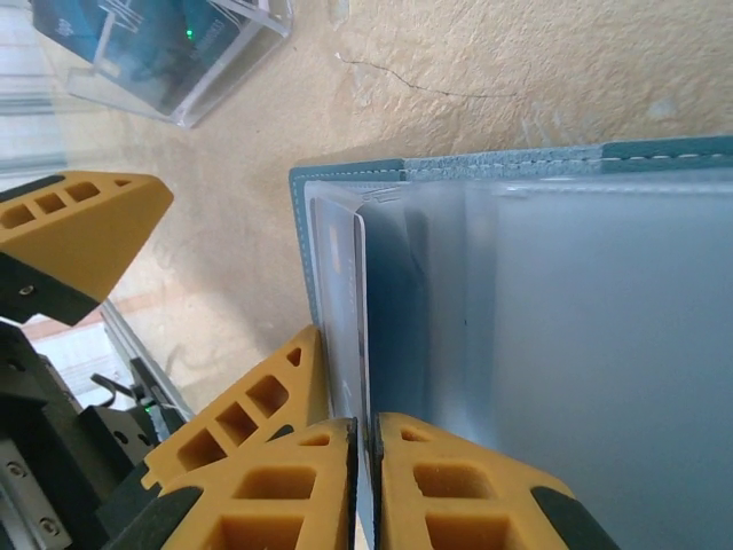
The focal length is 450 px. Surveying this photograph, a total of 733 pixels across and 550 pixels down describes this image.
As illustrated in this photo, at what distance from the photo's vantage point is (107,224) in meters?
0.18

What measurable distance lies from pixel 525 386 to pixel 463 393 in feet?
0.06

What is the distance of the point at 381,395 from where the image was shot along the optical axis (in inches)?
4.51

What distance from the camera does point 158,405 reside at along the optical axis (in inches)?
16.89

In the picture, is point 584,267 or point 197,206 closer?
point 584,267

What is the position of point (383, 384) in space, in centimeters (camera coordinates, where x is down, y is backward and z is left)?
(2.8, -11.4, -0.5)

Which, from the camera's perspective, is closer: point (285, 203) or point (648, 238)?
point (648, 238)

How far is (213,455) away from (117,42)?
14.1 cm

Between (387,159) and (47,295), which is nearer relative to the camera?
(387,159)

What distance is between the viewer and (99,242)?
0.18 meters

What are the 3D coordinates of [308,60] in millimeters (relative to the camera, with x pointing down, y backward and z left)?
(-61, -128, 16)

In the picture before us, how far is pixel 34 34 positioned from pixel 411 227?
0.66m

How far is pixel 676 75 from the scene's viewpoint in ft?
0.21

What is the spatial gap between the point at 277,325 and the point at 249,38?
10.9 centimetres

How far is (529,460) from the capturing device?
10.0 centimetres

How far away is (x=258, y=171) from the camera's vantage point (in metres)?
0.17

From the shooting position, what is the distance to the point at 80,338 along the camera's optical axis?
2.220 ft

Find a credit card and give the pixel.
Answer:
(343, 298)
